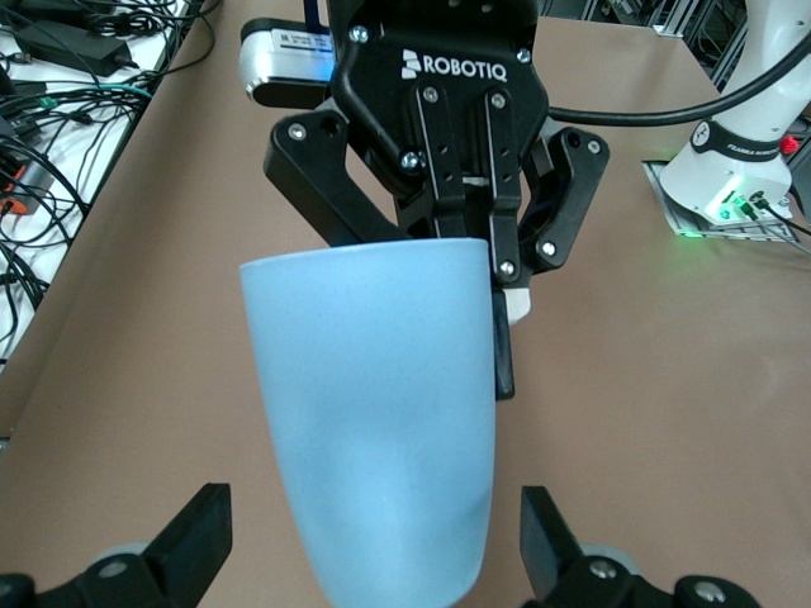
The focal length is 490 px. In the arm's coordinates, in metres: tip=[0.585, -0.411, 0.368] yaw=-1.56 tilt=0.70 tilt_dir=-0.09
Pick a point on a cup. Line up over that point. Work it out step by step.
Cup: at (374, 419)
Where the gripper would land: (378, 495)
Offset right in the picture ≈ -0.002 m
Offset up in the picture ≈ 0.008 m
Picture right, in the arm's axes = (cos(yaw), sin(yaw)) = (cos(-1.56), sin(-1.56)) = (0.011, -1.000)
Picture up, in the arm's axes = (-sin(yaw), cos(yaw)) = (1.000, 0.011)
Move = offset right * picture right + offset up * picture up = -0.002 * (0.011, -1.000) + 0.008 * (1.000, 0.011) = (0.008, 0.002) m
Target = tip + move = (0.585, -0.411) + (0.008, 0.002) = (0.593, -0.409) m
Distance to move = sqrt(0.008^2 + 0.002^2) = 0.008 m
Lined up before the move (within 0.02 m)? 0.008 < 0.02, so yes
